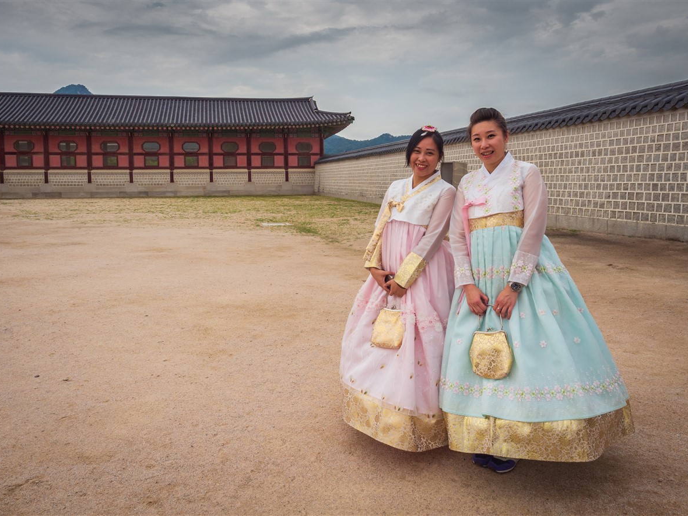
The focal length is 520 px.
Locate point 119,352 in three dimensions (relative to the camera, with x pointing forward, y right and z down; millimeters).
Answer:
(3959, -1701, 715)

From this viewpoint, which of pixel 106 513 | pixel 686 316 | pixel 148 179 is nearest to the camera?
pixel 106 513

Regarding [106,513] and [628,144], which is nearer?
[106,513]

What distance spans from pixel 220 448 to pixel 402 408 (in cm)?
95

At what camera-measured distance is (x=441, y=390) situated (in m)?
2.32

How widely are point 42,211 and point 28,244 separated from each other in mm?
8946

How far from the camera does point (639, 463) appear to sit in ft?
7.87

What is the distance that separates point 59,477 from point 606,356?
2469 mm

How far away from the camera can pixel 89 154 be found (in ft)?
91.8

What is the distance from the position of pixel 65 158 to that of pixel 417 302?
30042 mm

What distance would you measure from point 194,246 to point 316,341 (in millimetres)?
5949

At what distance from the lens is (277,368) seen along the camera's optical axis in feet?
12.0

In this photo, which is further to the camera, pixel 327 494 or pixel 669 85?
pixel 669 85

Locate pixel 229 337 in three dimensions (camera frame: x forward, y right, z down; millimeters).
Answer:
(4335, -949, 657)

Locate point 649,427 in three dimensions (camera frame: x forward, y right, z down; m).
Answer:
(2.73, 1.59, 0.89)

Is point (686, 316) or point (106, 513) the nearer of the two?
point (106, 513)

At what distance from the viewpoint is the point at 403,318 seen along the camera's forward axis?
2.52m

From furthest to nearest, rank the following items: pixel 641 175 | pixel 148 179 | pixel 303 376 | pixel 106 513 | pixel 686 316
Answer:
pixel 148 179
pixel 641 175
pixel 686 316
pixel 303 376
pixel 106 513

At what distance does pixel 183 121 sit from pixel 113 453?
28.7m

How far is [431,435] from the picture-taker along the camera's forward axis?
238cm

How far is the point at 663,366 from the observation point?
3553mm

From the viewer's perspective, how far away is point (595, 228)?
33.5 feet

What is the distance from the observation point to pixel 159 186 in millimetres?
28629
